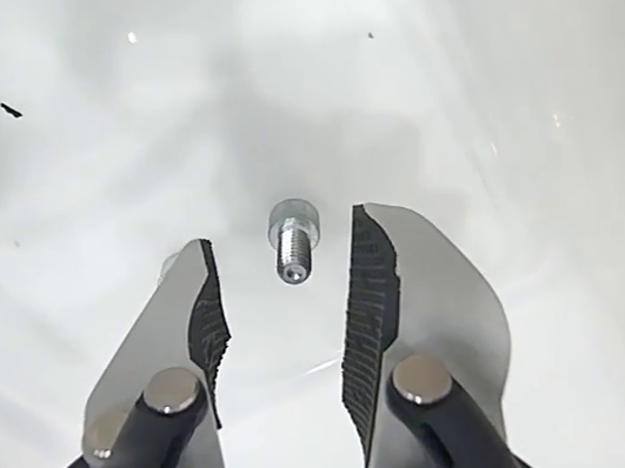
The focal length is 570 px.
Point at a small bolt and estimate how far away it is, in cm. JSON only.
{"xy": [286, 239], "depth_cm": 13.4}
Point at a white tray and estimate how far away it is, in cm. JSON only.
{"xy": [607, 8], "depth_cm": 11.2}
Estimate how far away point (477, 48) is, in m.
0.116
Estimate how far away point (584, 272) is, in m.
0.156
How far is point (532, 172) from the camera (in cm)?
13.5
